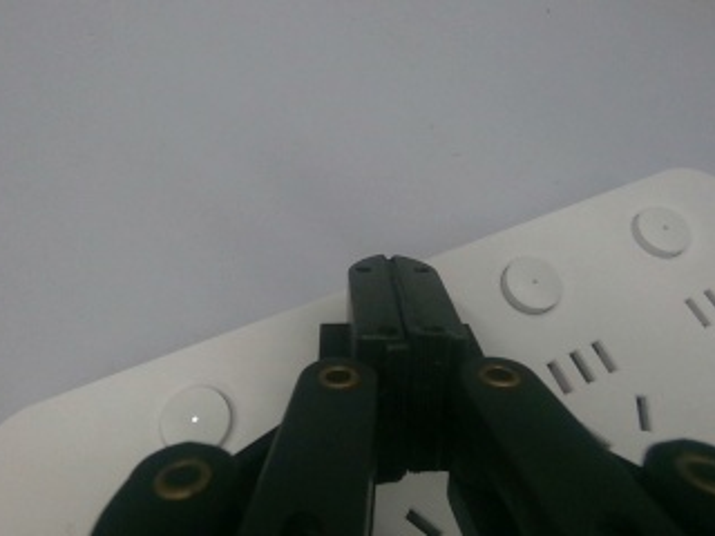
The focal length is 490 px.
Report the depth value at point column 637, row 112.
about 19.4 cm
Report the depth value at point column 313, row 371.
about 7.2 cm
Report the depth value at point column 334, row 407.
about 6.4 cm
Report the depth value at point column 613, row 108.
about 19.4 cm
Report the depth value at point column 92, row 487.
about 9.2 cm
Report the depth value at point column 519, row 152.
about 17.9 cm
